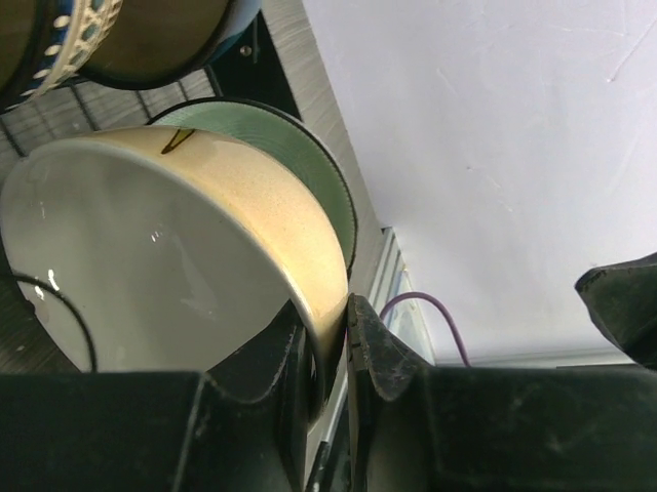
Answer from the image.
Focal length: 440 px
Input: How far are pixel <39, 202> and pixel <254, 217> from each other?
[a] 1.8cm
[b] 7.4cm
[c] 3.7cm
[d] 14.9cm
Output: b
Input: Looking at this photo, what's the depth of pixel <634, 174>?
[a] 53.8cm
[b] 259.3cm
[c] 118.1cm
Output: a
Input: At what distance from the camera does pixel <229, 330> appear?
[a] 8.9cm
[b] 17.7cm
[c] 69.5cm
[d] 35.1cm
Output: b
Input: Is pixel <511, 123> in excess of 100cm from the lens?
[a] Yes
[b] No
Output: b
